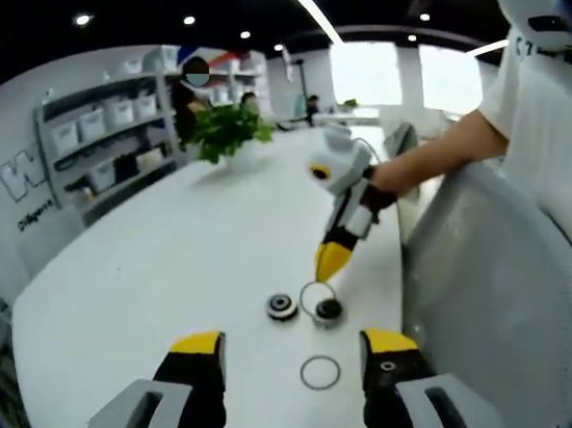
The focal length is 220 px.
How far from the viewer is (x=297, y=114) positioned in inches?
81.11

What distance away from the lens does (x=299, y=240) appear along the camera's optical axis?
1.410 ft

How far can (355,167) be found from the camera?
0.825 ft

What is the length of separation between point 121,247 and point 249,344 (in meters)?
0.52

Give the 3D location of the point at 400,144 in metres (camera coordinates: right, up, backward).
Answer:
(0.522, 0.325, -0.881)

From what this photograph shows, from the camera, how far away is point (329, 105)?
464.7cm

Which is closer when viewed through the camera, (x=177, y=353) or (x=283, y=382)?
(x=177, y=353)

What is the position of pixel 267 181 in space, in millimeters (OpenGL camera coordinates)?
(-63, 114, -762)

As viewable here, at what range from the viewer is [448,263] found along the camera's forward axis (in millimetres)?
242

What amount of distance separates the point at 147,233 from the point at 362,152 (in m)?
0.61

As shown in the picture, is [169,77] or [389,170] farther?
[169,77]

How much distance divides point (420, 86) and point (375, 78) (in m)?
1.03

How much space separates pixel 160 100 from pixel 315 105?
3.31m

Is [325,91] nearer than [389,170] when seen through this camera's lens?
No

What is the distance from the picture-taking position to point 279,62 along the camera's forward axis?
435.9 cm

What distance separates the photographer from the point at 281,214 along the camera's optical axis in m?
0.53

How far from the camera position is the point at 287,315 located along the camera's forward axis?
0.26 meters
